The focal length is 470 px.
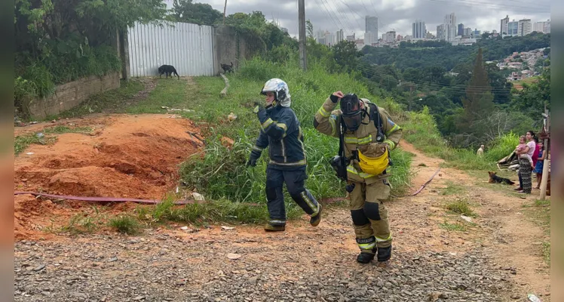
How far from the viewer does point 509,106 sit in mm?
32781

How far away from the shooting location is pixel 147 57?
55.2ft

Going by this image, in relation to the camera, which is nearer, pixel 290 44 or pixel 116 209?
pixel 116 209

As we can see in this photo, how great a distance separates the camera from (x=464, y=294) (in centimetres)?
403

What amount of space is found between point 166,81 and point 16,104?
7.49m

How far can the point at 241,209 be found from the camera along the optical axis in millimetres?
6023

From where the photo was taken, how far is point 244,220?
597 cm

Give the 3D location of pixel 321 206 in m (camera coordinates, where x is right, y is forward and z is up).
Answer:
(0.53, 6.38, -0.75)

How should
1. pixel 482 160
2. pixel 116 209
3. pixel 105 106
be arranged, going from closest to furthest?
pixel 116 209
pixel 105 106
pixel 482 160

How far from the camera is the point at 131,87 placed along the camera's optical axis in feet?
45.7

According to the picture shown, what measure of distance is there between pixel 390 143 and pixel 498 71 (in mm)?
39924

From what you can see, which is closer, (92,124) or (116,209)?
(116,209)

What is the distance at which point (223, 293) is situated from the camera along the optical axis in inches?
146

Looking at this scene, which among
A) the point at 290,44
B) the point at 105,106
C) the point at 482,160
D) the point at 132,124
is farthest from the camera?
the point at 290,44

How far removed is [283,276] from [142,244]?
1471 mm

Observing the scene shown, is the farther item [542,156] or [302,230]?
[542,156]

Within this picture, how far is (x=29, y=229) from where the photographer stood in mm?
4641

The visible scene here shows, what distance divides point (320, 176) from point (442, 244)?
2544 millimetres

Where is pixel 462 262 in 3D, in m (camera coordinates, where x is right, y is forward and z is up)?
(1.83, 4.81, -1.13)

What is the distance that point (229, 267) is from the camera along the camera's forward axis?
4199mm

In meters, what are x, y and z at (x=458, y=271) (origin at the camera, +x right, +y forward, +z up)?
(1.69, 4.54, -1.15)

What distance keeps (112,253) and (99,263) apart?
0.25m

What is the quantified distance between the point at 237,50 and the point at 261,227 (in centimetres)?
1639
